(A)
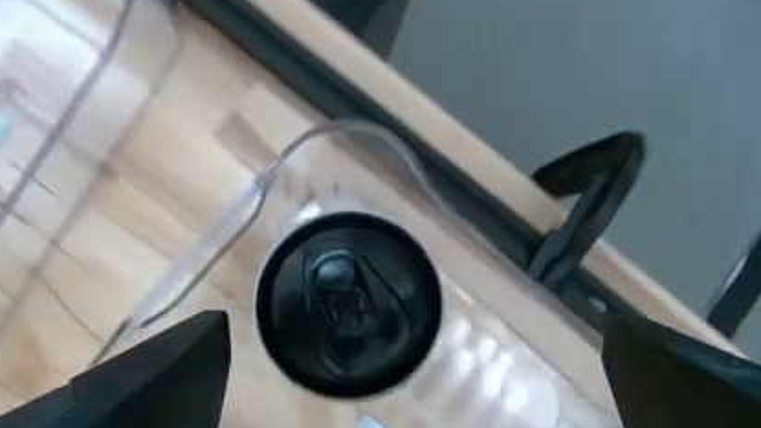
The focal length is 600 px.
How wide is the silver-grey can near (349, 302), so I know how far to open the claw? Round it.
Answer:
Maybe 0.05 m.
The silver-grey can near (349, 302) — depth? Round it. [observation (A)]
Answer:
The depth is 0.17 m.
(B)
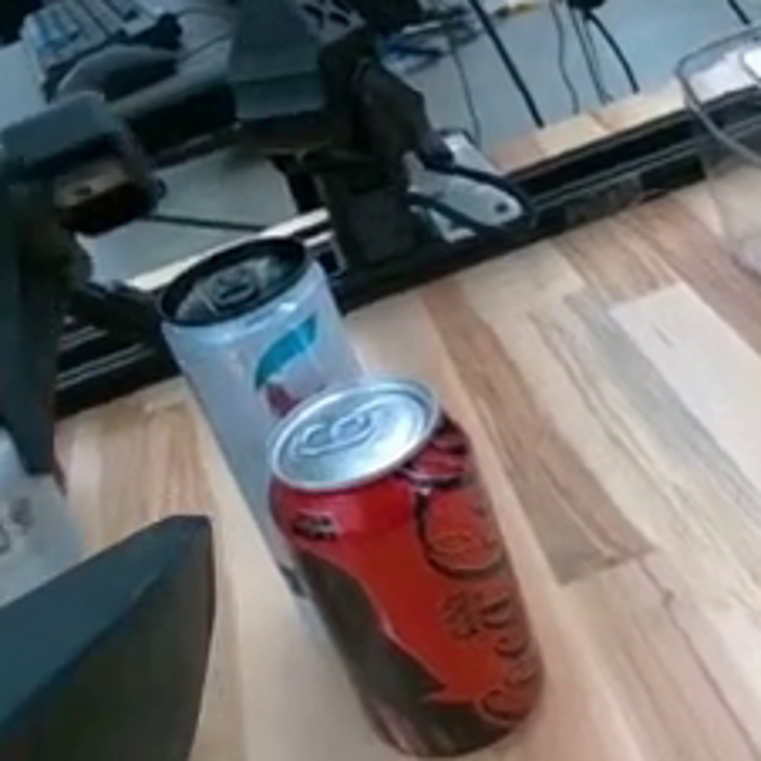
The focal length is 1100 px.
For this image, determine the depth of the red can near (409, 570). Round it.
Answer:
It's roughly 0.32 m from the lens.
